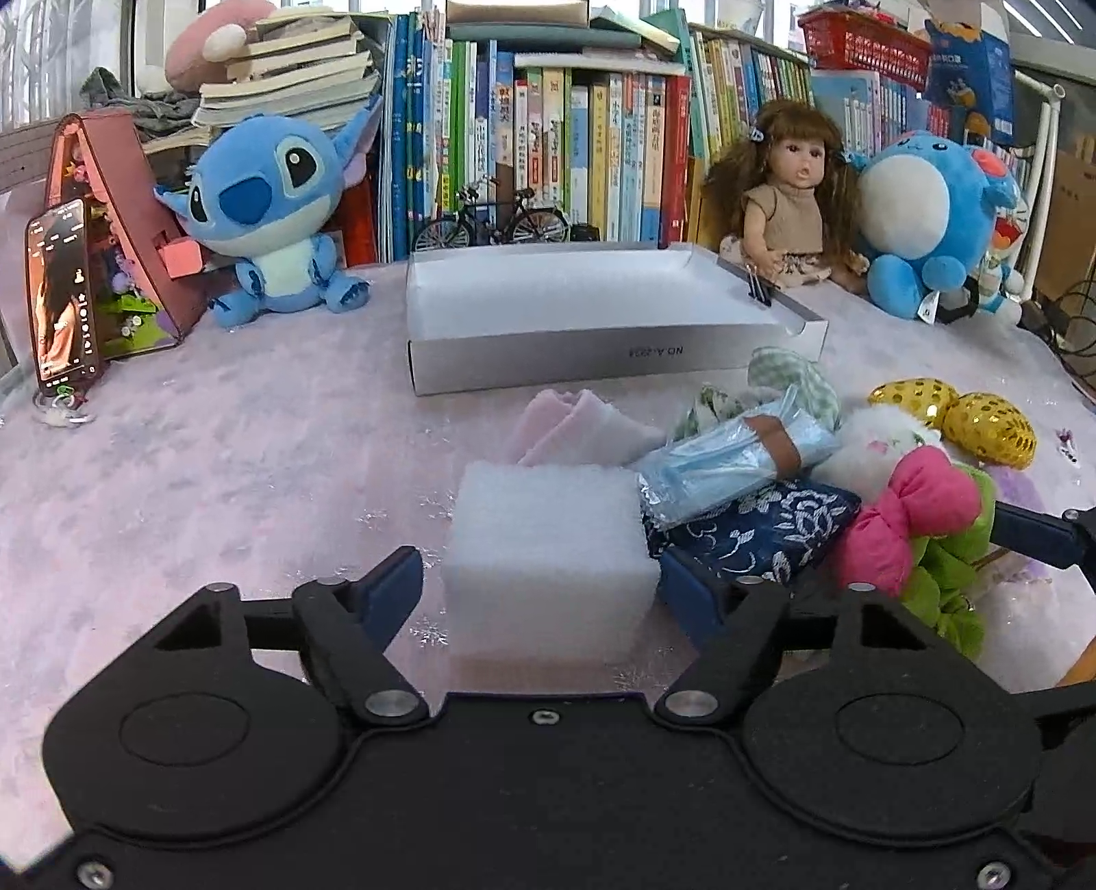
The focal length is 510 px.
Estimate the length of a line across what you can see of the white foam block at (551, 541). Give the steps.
True span ≈ 6.7 cm
Edge pixels: (547, 660), (554, 466)
Apparent span = sqrt((554 - 547)^2 + (660 - 466)^2) = 194 px
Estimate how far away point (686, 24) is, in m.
0.47
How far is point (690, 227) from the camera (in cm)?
58.5
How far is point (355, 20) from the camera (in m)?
0.40
